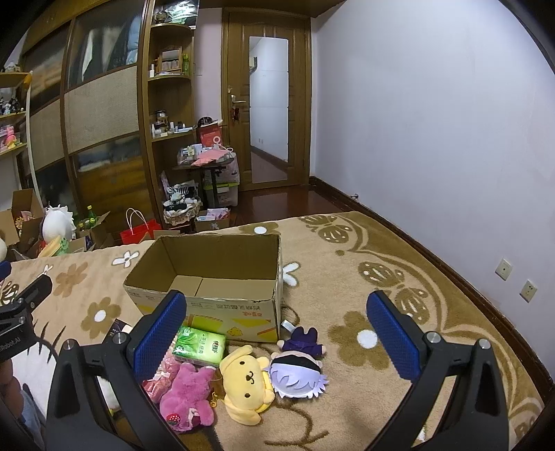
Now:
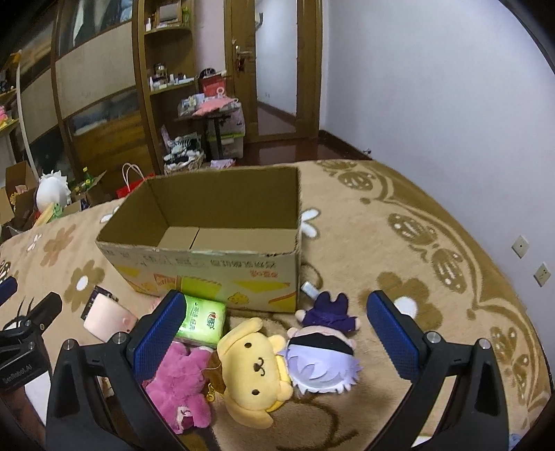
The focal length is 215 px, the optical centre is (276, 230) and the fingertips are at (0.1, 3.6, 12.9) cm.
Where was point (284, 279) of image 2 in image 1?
[266, 317]
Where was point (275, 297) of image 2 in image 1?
[261, 330]
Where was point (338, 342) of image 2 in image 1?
[308, 361]
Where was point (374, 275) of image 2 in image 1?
[341, 314]
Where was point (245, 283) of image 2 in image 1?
[239, 320]
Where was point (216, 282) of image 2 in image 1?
[219, 319]
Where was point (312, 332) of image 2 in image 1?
[288, 354]
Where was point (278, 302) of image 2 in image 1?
[263, 334]
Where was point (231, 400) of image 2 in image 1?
[229, 402]
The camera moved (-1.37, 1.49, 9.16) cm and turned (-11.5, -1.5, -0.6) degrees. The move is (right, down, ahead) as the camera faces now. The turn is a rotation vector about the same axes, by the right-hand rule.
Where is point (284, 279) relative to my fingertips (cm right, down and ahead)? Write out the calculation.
In image 1: (266, 317)
Lens distortion: small
Without the rotation = (266, 317) rotated by (11.5, 1.5, 0.6) degrees = (271, 270)
Parallax in x = 271 - 284 = -13 px
Pixels from centre = 271 - 276 = -5 px
Depth = (focal length * move right - pixels from centre * move ahead) / parallax = (215 * (-1.37) - (-5) * 9.16) / (-13) = (-294.55 - (-45.8)) / (-13) = -248.75 / (-13) = 19.1 cm
Right of the camera = (x - centre x) * depth / focal length = (284 - 276) * 19.1 / 215 = 0.7 cm
Down from the camera = (y - centre y) * depth / focal length = (279 - 230) * 19.1 / 215 = 4.4 cm
Offset = (right, down, depth) - fingertips = (0.7, 4.4, 19.1) - (0.1, 3.6, 12.9) = (0.6, 0.8, 6.2) cm
Is that point where the fingertips would close? no
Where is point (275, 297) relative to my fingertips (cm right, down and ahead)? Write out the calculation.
In image 1: (261, 330)
Lens distortion: too large to triangulate
Estimated depth ≈ 21.3 cm
Right of the camera ≈ -0.1 cm
Down from the camera ≈ 6.9 cm
Offset = (right, down, depth) - fingertips = (-0.1, 6.9, 21.3) - (0.1, 3.6, 12.9) = (-0.2, 3.3, 8.4) cm
Is that point where the fingertips would close? no
